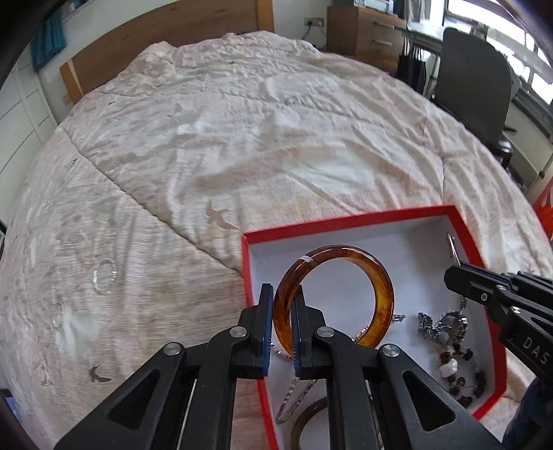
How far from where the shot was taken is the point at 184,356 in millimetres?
64

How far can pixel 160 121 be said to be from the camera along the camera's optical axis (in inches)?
13.32

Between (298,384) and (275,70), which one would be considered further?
(275,70)

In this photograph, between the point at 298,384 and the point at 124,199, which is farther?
the point at 124,199

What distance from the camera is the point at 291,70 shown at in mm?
494

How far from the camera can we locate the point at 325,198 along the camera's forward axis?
210mm

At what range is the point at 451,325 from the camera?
13.2cm

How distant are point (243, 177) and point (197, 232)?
0.079 meters

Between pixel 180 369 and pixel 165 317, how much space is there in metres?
0.115

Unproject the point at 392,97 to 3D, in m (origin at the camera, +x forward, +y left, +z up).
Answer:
(0.331, -0.233, 0.289)

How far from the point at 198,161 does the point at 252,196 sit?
9.8 centimetres

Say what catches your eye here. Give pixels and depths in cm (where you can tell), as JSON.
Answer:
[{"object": "red cardboard box", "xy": [349, 219], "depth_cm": 15.7}, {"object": "amber translucent resin bangle", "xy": [345, 297]}]

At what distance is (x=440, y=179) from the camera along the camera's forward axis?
0.216m

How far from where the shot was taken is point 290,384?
0.411 feet

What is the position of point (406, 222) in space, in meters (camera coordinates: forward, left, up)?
(0.171, -0.116, 0.013)

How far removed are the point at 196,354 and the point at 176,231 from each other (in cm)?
15.0

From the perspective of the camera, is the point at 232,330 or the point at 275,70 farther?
the point at 275,70

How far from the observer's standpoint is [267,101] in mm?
351
